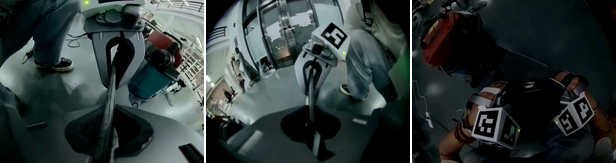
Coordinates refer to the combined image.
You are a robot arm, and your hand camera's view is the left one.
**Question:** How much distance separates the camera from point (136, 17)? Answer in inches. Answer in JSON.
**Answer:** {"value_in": 2.5}

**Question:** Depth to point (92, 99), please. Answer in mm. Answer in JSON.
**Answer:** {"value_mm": 399}

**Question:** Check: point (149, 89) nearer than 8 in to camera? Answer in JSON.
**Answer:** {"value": false}

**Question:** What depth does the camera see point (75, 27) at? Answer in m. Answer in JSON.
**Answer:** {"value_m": 0.904}

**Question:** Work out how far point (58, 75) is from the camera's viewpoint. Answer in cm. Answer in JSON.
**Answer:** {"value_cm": 41.5}

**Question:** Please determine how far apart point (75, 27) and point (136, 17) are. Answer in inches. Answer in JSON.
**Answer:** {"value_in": 49.4}

